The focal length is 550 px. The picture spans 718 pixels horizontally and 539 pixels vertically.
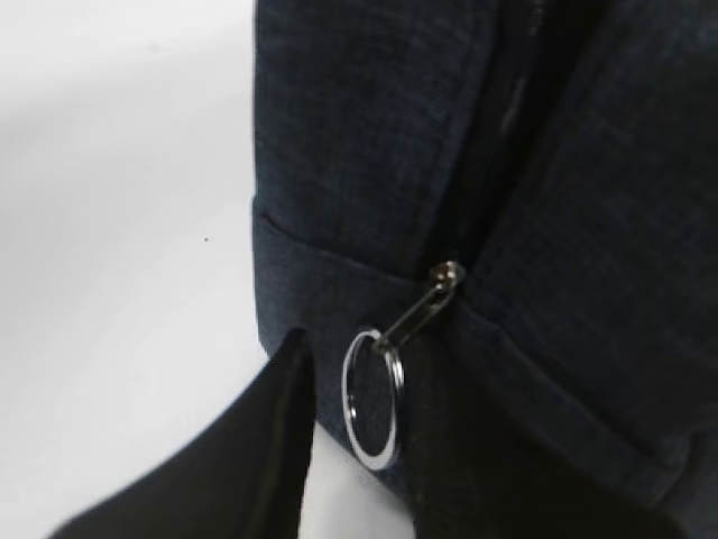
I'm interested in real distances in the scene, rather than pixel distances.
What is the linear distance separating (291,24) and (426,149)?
0.028 meters

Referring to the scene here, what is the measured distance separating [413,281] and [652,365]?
0.132 feet

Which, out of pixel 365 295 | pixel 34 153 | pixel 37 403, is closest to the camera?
pixel 365 295

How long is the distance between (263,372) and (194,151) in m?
0.192

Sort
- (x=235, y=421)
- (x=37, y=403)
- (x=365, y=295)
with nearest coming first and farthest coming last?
(x=235, y=421), (x=365, y=295), (x=37, y=403)

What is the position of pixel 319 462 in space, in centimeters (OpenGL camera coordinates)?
(-1.3, -6.5, -16.8)

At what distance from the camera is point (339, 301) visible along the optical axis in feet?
0.387

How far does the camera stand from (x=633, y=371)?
0.081 metres

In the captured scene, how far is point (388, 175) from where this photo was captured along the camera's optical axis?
0.089 metres

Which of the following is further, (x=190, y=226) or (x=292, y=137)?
(x=190, y=226)

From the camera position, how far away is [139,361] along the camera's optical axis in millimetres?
189

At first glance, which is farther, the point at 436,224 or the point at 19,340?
the point at 19,340

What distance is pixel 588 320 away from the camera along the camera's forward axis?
8.1 centimetres

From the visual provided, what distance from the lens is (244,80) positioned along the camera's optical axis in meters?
0.311

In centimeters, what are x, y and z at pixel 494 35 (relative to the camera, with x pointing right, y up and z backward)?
(1.6, 2.6, -6.7)

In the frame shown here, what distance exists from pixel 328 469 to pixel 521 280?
107 mm

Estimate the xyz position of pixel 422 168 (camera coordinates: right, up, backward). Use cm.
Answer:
(0.9, 1.2, -8.4)

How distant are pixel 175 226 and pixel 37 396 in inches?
3.24

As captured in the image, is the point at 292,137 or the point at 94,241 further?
the point at 94,241

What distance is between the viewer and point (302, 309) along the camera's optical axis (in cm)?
12.9

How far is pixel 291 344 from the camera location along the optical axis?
0.109m

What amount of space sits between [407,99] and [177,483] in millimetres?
59

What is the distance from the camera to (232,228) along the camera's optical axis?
232mm
